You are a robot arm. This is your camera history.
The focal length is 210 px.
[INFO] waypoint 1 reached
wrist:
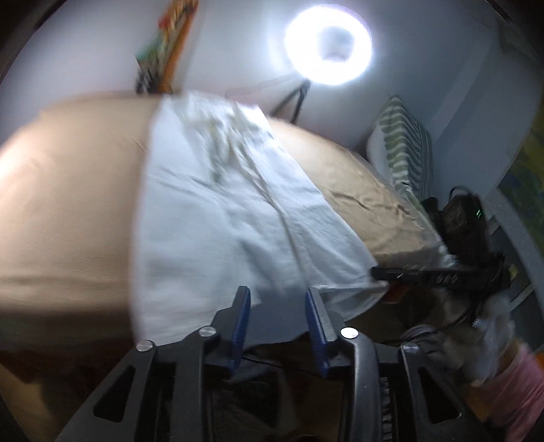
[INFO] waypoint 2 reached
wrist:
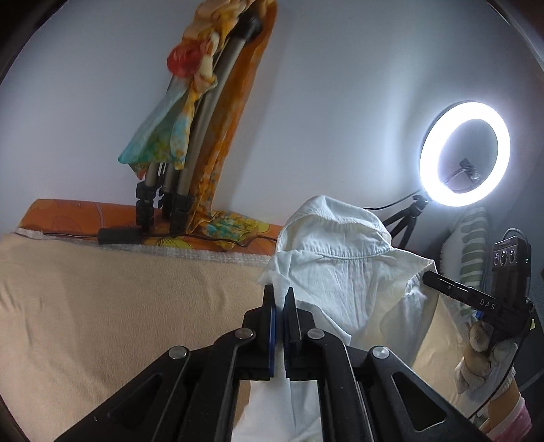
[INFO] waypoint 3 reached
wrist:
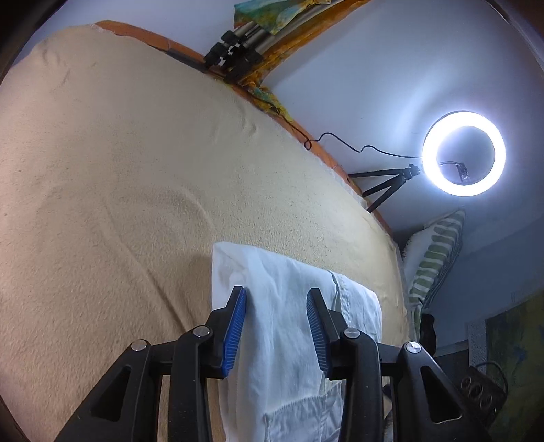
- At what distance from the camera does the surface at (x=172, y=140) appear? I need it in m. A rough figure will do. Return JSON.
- {"estimate_m": 0.17}
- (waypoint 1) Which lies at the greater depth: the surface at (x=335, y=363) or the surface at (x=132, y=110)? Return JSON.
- {"estimate": "surface at (x=132, y=110)"}
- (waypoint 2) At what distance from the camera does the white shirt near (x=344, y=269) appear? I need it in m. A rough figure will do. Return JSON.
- {"estimate_m": 0.16}
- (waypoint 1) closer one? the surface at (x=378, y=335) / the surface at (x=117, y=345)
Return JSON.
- {"estimate": "surface at (x=117, y=345)"}
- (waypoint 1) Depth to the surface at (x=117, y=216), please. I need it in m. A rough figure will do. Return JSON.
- {"estimate_m": 0.15}
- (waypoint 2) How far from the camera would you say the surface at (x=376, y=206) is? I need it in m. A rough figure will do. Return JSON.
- {"estimate_m": 0.43}
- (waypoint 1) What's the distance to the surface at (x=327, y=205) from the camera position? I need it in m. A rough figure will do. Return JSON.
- {"estimate_m": 0.31}
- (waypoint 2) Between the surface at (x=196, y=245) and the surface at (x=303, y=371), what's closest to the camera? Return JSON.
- {"estimate": "surface at (x=303, y=371)"}
